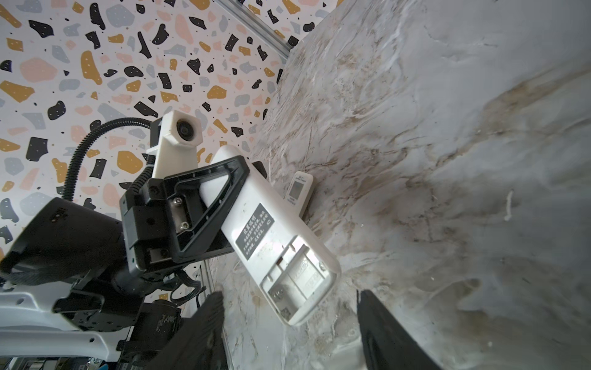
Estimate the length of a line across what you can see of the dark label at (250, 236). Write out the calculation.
Actual size: about 3.6 cm
Opposite edges: (241, 252), (267, 211)
Apparent size = sqrt((267 - 241)^2 + (252 - 211)^2) = 49 px
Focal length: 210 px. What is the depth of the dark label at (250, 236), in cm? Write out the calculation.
Depth = focal length * actual size / apparent size = 210 * 3.6 / 49 = 15.4 cm
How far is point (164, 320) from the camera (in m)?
0.375
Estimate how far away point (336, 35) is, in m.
0.442
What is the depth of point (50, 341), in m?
0.286
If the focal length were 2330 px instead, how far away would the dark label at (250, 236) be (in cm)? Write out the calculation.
Depth = focal length * actual size / apparent size = 2330 * 3.6 / 49 = 171.2 cm
